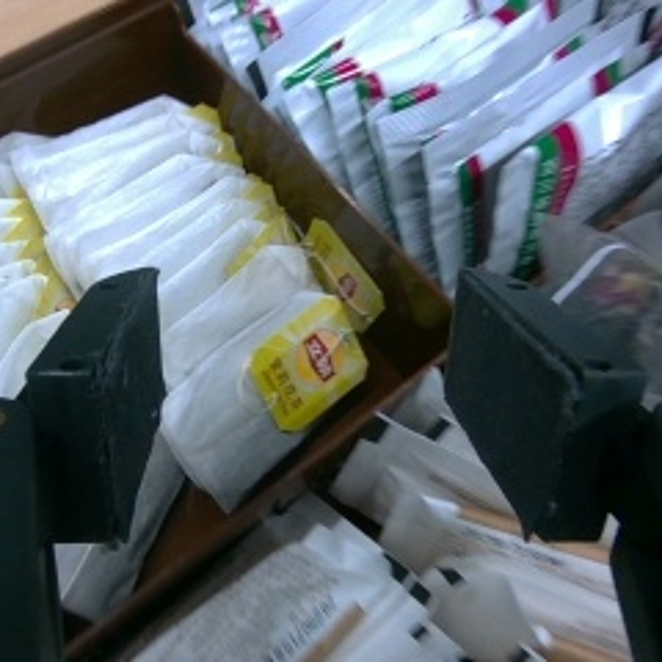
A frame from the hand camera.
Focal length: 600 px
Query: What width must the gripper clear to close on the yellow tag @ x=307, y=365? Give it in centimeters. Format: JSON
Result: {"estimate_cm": 3.1}
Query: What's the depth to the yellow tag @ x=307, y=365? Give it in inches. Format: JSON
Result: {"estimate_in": 6.2}
